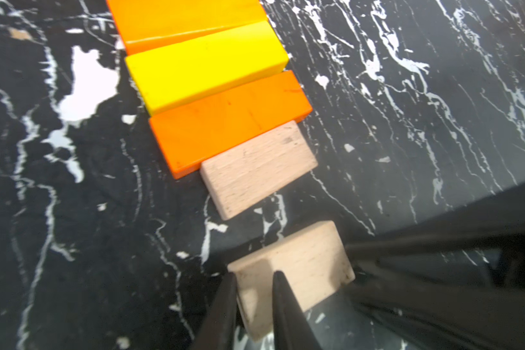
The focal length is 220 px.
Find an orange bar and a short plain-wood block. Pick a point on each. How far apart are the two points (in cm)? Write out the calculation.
Orange bar: at (199, 129), depth ≈ 10.8 cm
Short plain-wood block: at (310, 256), depth ≈ 9.9 cm
Offset in the image plane ≈ 7.7 cm
Depth offset = 10.8 - 9.9 = 0.9 cm
Distance = sqrt(offset in the image plane^2 + depth offset^2) = sqrt(7.7^2 + 0.9^2) = 7.8 cm
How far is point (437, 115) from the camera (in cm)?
19.2
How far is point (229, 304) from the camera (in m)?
0.074
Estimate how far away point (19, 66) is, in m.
0.104
